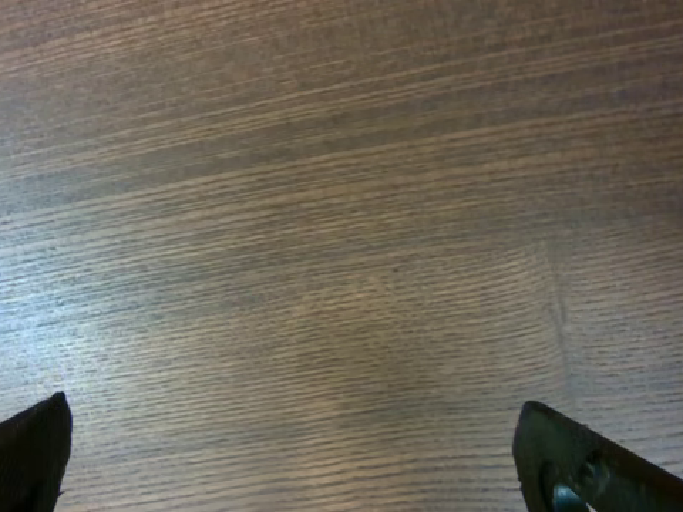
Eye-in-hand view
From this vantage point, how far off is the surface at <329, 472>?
165 mm.
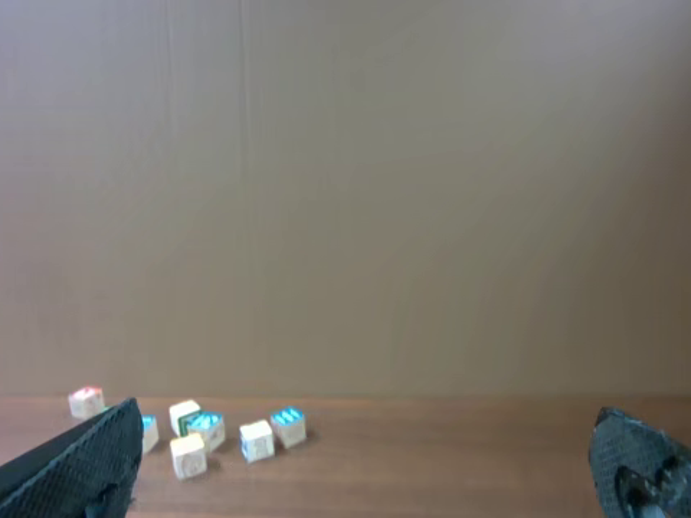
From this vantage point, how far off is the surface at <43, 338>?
707 mm.
